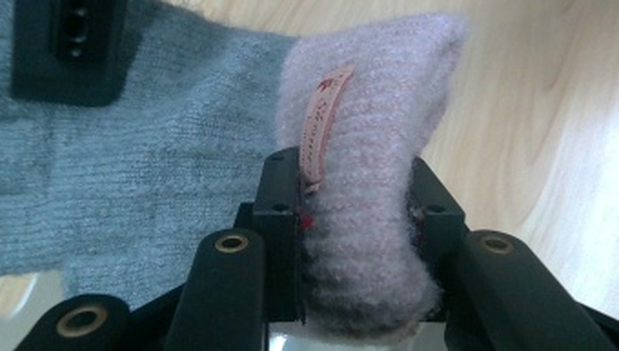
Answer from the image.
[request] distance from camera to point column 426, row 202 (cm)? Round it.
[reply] 8 cm
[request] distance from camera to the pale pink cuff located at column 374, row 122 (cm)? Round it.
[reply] 10 cm
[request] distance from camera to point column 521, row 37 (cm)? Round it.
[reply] 26 cm
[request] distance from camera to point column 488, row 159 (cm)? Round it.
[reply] 24 cm
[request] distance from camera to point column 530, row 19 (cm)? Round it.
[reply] 26 cm
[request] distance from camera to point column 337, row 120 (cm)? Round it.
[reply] 11 cm
